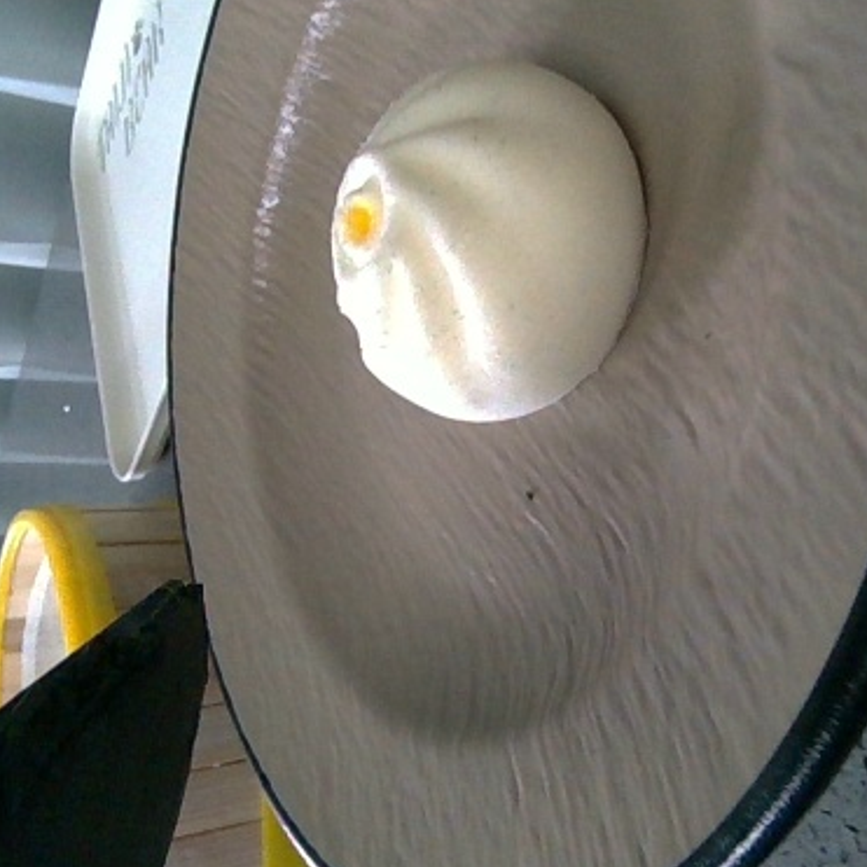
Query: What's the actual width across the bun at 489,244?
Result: 4.9 cm
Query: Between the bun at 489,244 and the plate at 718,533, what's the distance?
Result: 5.1 cm
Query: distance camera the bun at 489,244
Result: 13.2 cm
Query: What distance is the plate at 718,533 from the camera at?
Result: 11.0 cm
